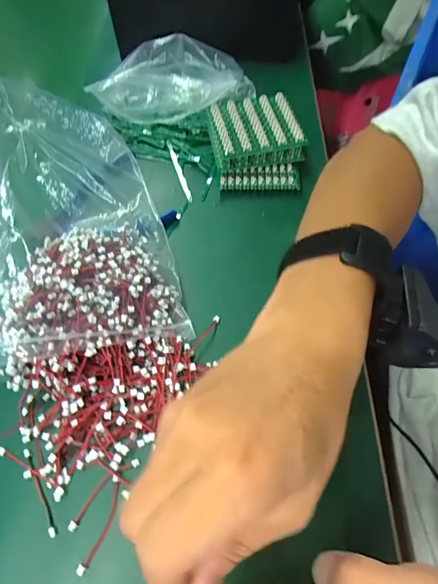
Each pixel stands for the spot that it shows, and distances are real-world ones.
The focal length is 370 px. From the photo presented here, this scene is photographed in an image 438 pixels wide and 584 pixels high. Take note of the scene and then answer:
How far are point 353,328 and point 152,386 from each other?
6.20 inches

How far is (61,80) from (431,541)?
64.28 inches

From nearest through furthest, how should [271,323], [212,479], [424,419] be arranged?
[212,479], [271,323], [424,419]

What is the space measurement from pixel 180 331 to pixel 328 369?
155 millimetres

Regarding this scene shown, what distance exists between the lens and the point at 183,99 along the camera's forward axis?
0.433 meters

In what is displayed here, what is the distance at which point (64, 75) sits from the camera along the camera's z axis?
136.6 cm

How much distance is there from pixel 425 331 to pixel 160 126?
0.349 meters

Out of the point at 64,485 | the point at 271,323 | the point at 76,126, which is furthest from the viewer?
the point at 76,126

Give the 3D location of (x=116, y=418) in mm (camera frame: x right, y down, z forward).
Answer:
(-72, 88, 262)

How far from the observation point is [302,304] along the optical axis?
19.1 cm

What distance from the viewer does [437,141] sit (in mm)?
247

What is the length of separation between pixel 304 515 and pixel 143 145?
38.9cm

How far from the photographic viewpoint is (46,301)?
0.873ft

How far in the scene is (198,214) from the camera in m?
0.374

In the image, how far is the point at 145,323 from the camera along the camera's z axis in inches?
11.51

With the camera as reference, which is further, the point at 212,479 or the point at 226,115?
the point at 226,115

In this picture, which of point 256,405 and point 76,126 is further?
point 76,126

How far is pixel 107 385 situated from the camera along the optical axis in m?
0.271

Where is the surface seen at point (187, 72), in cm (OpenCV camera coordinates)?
(-3.5, -24.9, 42.4)

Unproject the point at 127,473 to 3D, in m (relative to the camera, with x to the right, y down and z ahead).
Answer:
(-0.062, 0.123, 0.255)

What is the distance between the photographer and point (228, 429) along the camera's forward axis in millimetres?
130

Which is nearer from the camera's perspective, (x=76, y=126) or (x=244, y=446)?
(x=244, y=446)

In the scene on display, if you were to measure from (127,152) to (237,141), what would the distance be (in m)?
0.110
